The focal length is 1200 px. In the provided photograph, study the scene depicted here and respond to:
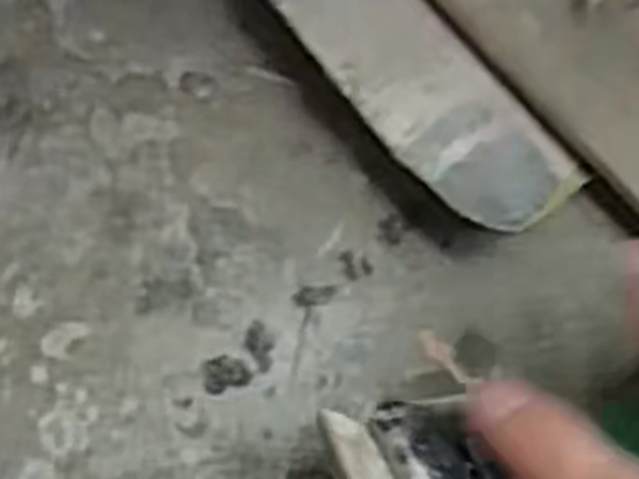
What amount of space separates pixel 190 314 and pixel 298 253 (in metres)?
0.042

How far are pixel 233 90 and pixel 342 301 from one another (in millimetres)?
80

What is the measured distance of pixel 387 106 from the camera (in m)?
0.380

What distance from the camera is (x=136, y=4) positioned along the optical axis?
416mm

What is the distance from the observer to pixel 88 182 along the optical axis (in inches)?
16.33

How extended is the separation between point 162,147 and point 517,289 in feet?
0.422

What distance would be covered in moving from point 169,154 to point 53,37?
55 millimetres

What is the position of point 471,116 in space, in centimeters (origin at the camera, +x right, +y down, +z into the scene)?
(4.8, -3.9, 38.4)

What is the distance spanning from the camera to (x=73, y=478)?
0.415 metres

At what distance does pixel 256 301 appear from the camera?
407 millimetres

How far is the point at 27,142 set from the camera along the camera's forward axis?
41.7cm

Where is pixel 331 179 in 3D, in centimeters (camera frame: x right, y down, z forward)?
(0.4, -2.0, 40.5)

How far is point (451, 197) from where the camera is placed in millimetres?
372

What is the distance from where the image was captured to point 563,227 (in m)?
0.393

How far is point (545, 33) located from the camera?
1.231ft

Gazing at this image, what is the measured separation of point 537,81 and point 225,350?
0.135 m

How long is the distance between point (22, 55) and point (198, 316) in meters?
0.106

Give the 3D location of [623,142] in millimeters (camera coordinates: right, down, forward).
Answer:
(95, -30, 375)
